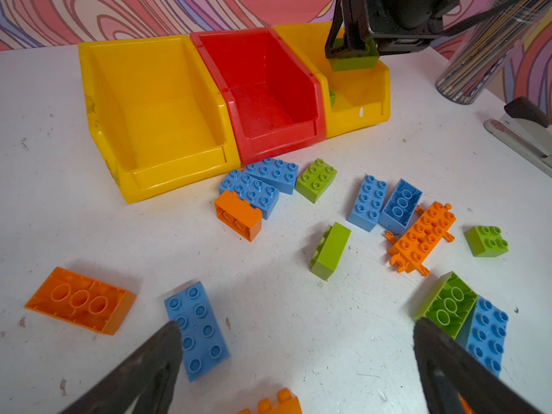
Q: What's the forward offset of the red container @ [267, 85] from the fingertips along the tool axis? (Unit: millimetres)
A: 376 millimetres
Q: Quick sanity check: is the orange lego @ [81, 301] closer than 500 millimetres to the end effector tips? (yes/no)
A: yes
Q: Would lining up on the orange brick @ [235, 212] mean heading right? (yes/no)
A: no
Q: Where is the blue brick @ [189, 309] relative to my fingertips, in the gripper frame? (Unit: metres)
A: 0.09 metres to the left, 0.08 metres down, 0.08 metres forward
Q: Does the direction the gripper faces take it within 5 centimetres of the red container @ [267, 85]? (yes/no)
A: no
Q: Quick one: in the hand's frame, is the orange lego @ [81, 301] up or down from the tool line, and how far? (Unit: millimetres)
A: 69 millimetres down
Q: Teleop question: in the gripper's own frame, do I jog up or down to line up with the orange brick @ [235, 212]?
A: down
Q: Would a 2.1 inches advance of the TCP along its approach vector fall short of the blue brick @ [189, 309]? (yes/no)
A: yes
